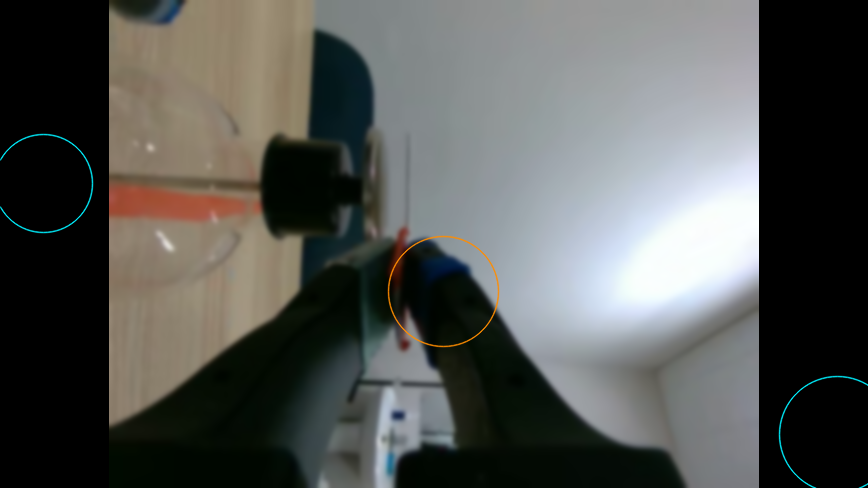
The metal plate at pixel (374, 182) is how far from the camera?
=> 13.6 cm
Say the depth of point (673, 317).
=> 209.6 cm
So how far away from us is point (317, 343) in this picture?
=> 7.8 cm
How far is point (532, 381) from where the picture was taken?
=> 6.7 cm
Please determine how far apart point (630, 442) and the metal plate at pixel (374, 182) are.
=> 293.5 cm
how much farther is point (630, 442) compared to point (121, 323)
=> 225.1 cm
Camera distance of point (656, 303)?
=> 198.4 cm
